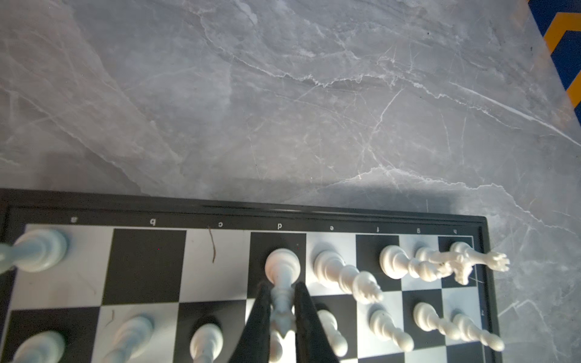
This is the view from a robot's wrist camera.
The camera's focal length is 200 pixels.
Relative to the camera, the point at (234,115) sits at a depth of 0.152 metres.
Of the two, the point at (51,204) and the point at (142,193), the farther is the point at (142,193).
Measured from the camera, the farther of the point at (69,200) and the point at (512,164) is the point at (512,164).
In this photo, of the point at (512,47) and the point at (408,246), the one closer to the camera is the point at (408,246).
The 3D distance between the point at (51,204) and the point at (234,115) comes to 0.108 metres.
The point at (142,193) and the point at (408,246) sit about 0.185 metres from each other.
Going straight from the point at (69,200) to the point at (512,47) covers 0.443 metres.
